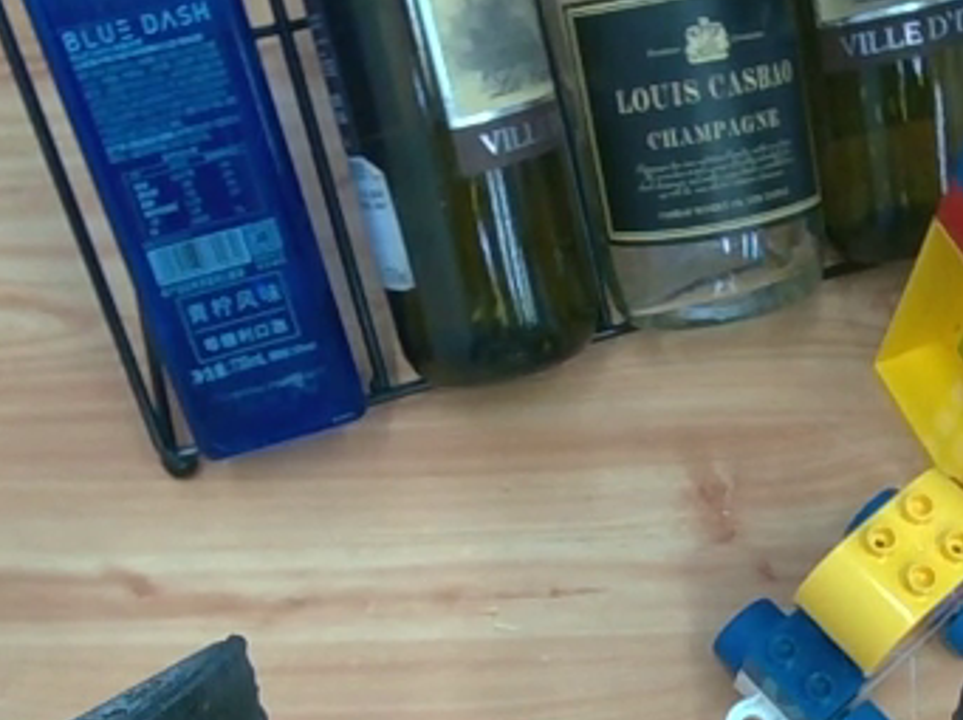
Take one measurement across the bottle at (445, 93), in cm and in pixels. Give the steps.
True size ≈ 7.1 cm
Edges: (339, 120), (550, 67)
Apparent size = √((550 − 339)² + (120 − 67)²) = 218 px
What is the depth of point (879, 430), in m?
0.469
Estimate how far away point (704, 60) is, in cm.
38.9
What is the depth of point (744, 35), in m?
0.390
